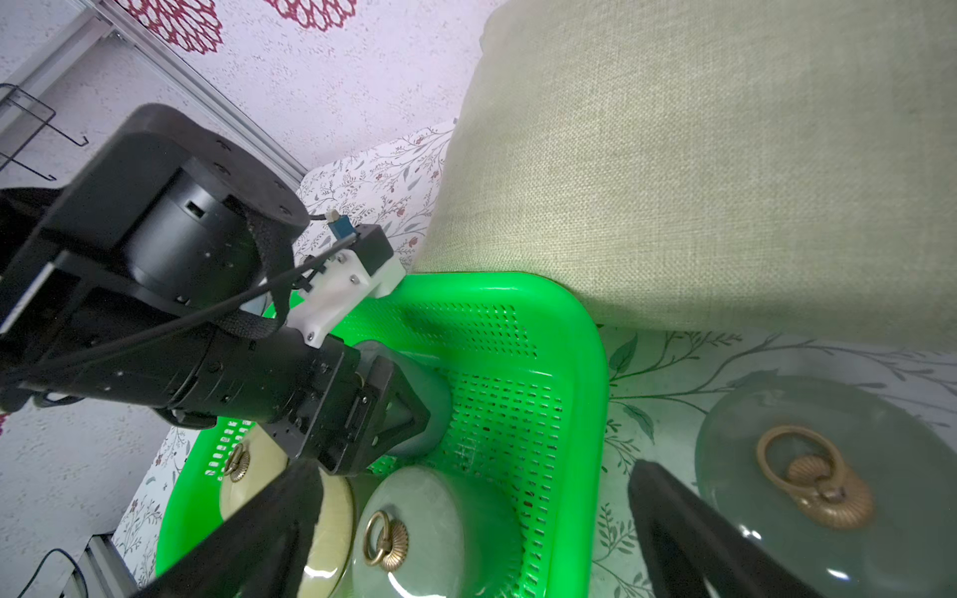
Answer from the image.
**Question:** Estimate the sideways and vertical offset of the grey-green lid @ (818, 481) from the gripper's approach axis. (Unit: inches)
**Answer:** 4.8 right and 0.8 down

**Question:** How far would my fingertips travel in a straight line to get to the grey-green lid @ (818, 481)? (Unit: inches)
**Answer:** 4.9

